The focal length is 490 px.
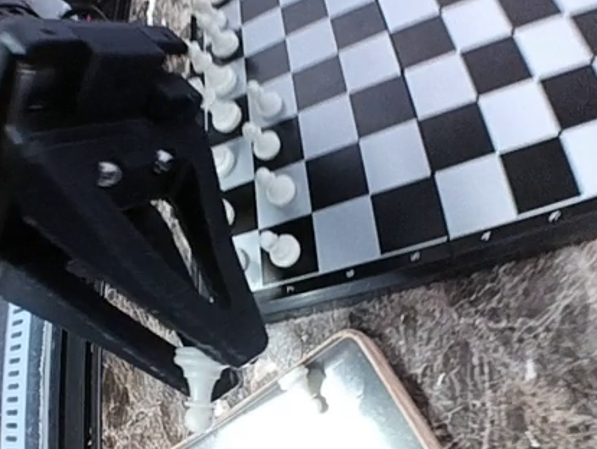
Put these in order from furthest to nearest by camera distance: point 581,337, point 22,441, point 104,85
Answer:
1. point 22,441
2. point 581,337
3. point 104,85

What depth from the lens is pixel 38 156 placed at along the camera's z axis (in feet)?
0.366

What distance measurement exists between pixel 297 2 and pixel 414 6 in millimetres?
85

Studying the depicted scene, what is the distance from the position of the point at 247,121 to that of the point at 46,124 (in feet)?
0.598

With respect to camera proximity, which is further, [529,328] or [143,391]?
[143,391]

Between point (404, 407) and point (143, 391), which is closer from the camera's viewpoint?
point (404, 407)

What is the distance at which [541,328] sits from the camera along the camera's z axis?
0.642 ft

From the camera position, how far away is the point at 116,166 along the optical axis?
0.425ft

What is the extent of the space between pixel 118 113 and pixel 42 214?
0.040 meters

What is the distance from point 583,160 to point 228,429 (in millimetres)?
217

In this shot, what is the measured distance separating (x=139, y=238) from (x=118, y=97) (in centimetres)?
4.5

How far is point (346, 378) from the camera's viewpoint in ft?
0.746

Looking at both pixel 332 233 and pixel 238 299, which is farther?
pixel 332 233

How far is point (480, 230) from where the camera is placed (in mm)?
208

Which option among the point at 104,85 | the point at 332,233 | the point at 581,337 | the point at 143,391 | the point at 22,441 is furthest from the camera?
the point at 22,441

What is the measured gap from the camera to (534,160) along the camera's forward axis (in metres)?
0.205

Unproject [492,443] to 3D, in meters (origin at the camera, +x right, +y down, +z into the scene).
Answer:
(0.086, 0.092, 0.188)

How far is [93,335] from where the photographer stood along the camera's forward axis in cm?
13.5

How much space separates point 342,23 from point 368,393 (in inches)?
8.21

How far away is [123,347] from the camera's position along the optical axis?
0.133 m

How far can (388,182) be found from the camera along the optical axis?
23.6 cm

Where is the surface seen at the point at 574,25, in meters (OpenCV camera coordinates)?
(0.143, -0.100, 0.213)

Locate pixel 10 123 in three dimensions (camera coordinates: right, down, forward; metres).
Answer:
(-0.076, -0.028, 0.114)
